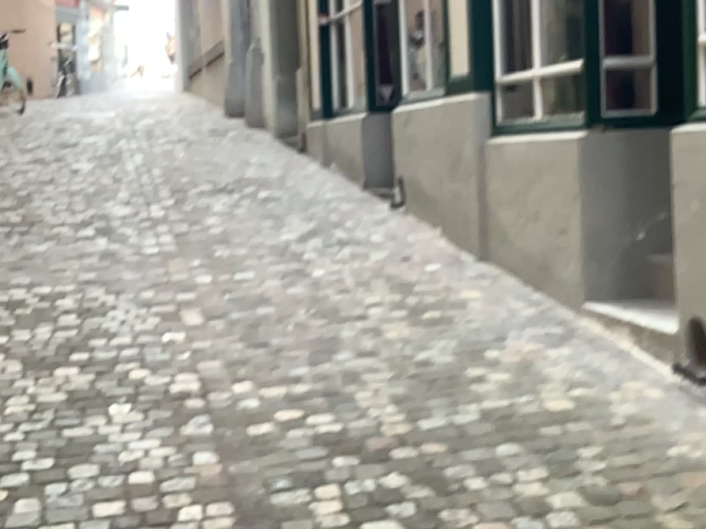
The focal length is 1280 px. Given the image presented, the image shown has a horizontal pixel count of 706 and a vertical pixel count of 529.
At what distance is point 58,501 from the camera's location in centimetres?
358

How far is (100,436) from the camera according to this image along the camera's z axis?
4071mm

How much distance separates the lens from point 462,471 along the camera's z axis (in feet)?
12.1

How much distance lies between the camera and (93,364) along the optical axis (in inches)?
191

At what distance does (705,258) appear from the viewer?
420 centimetres

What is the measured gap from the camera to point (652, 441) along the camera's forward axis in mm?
3831

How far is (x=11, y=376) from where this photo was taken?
15.4 feet
